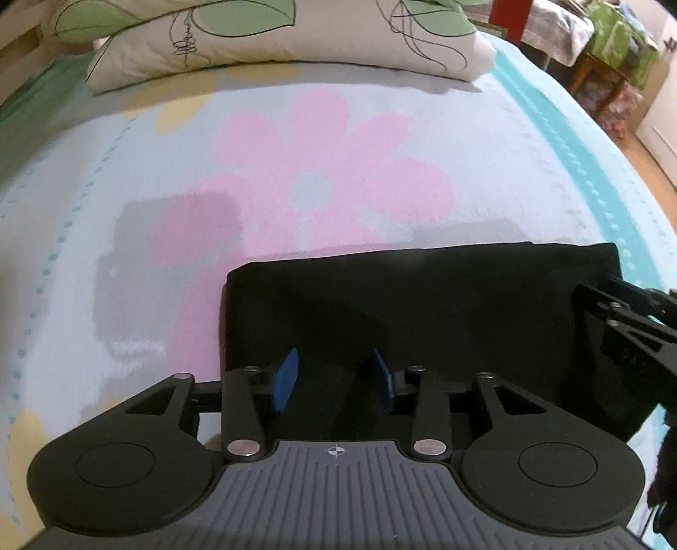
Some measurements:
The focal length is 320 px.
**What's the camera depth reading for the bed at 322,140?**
26.1 cm

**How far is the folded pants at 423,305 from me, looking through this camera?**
16.4 cm

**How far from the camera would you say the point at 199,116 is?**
27.9 cm

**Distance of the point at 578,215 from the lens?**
24.2 cm

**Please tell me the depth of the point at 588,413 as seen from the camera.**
14.0 cm

